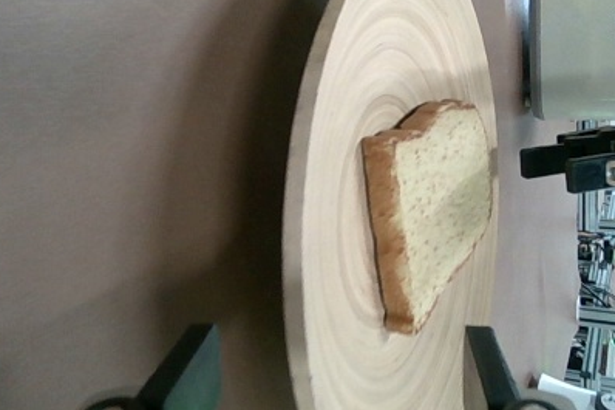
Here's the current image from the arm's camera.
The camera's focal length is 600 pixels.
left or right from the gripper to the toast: right
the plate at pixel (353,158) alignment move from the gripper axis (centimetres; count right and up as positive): [-0.2, +4.4]
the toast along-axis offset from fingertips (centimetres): 20.1
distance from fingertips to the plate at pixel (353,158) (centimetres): 15.6
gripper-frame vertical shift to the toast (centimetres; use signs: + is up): +1.0
